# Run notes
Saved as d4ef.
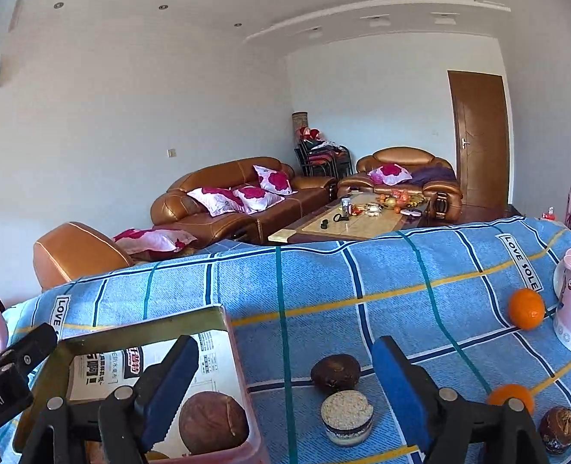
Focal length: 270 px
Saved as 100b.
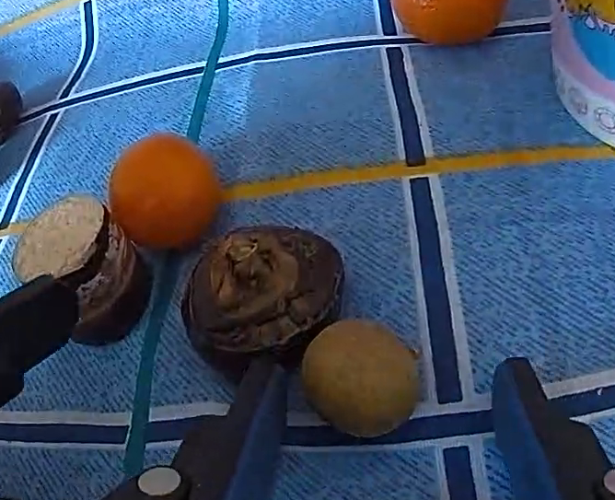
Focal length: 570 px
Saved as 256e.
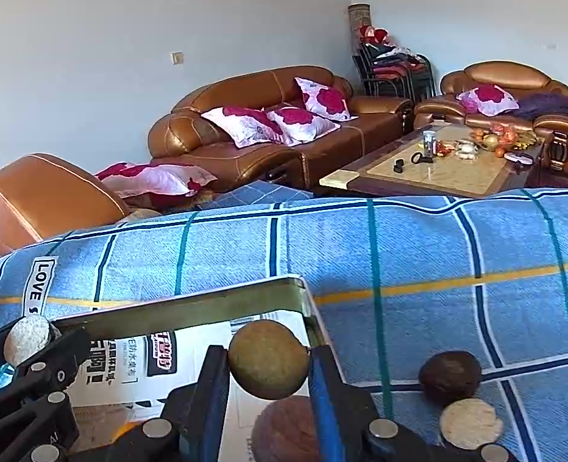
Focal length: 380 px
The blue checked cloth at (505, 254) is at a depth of 25.2cm.
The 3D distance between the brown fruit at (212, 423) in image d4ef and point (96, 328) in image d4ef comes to 23.1cm.
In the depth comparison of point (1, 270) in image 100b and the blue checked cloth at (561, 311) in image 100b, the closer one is the blue checked cloth at (561, 311) in image 100b.
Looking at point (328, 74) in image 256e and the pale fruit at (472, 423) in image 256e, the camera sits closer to the pale fruit at (472, 423) in image 256e.
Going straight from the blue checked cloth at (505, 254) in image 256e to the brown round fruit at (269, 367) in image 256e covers 22.9cm.
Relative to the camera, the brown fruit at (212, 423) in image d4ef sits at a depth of 11.2cm.
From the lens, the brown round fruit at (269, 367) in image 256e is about 10.5cm away.
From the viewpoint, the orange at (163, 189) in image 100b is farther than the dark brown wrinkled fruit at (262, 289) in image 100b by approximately 2.7cm.
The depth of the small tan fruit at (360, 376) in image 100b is 11.3cm.
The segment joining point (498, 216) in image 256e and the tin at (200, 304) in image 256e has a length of 24.2cm.
